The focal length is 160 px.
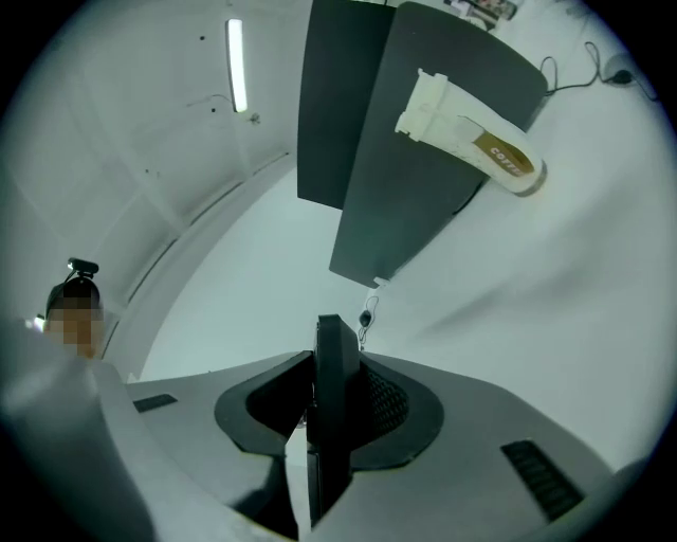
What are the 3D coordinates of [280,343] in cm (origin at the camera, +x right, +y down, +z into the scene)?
(-50.3, 66.3, 134.3)

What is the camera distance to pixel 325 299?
1.574 metres

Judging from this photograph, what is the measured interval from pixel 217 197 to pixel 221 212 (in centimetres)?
49.3

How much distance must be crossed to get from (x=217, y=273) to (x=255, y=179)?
201.9cm

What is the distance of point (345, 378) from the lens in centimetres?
8.2

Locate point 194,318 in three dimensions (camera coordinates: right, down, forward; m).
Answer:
(-1.514, 0.506, 1.340)

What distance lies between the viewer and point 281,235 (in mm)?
1901

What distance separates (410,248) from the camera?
44.1 cm

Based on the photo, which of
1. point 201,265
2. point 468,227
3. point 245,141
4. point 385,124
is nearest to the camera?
point 385,124

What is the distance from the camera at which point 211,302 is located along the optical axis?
4.733ft

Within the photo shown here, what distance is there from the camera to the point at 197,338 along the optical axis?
1253 mm

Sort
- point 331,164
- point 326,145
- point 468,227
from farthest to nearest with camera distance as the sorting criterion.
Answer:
point 331,164
point 326,145
point 468,227

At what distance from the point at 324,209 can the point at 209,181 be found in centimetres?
209.1

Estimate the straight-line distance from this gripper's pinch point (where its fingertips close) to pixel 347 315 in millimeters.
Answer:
1462

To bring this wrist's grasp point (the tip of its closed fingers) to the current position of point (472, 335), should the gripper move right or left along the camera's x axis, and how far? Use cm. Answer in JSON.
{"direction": "right", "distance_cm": 18.5}

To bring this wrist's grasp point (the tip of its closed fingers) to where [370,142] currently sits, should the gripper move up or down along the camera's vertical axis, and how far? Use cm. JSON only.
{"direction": "up", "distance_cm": 29.0}

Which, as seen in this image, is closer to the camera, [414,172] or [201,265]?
[414,172]

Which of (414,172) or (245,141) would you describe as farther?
(245,141)

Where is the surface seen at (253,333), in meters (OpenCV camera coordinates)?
(-0.777, 0.595, 1.352)

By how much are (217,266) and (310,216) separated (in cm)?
133.3

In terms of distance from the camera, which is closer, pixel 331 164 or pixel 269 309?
pixel 331 164

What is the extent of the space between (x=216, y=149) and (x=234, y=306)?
8.218 ft

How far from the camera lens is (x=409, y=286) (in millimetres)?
424

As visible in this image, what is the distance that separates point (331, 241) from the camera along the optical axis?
1.917 m

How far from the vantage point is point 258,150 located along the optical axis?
260.1cm

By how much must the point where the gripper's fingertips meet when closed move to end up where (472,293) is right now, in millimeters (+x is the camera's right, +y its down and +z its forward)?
(207, -19, 86)
